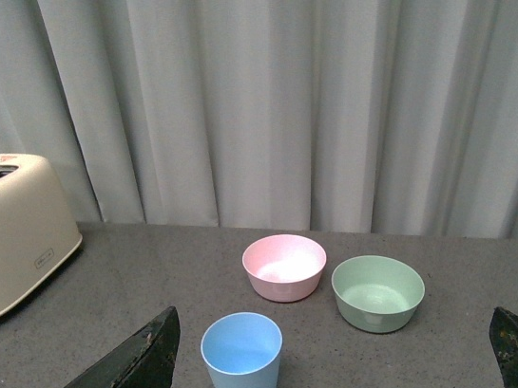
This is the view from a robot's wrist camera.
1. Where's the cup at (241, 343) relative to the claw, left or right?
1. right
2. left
2
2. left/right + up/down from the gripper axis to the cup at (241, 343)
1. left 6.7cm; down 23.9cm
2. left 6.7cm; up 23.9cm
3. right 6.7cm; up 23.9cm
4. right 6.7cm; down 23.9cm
1
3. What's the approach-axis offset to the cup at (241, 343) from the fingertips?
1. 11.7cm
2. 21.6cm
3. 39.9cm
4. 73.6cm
2
